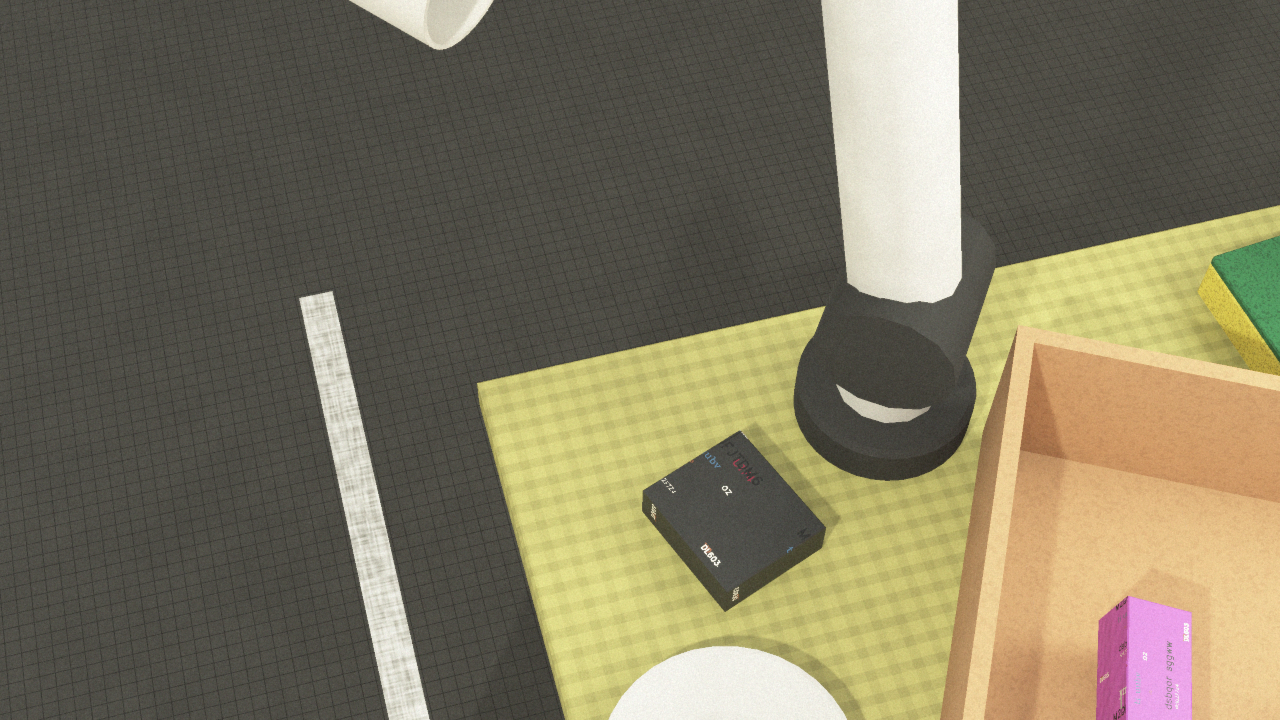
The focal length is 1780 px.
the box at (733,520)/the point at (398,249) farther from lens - The point at (398,249)
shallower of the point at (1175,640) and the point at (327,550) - The point at (1175,640)
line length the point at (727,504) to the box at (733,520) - 12 millimeters
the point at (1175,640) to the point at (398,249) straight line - 1404 millimeters
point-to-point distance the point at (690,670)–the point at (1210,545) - 340 millimeters
